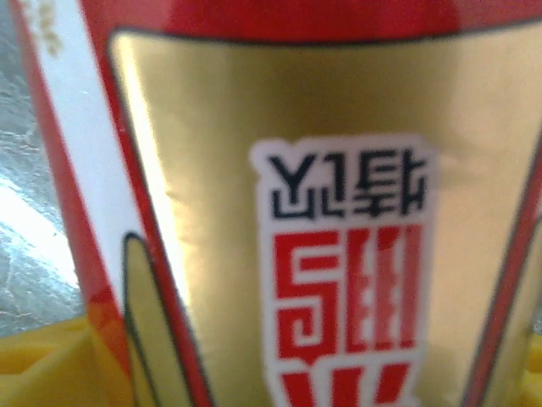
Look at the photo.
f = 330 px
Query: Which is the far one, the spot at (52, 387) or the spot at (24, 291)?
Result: The spot at (24, 291).
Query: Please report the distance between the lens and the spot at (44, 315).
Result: 0.095 m.
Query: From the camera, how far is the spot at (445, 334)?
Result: 0.047 m.
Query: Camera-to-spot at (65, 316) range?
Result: 0.096 m.
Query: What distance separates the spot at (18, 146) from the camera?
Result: 0.087 m.
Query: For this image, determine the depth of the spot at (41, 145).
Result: 0.088 m.
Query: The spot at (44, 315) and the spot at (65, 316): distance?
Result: 0.006 m.
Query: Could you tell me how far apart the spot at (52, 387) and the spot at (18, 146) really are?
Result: 0.061 m.
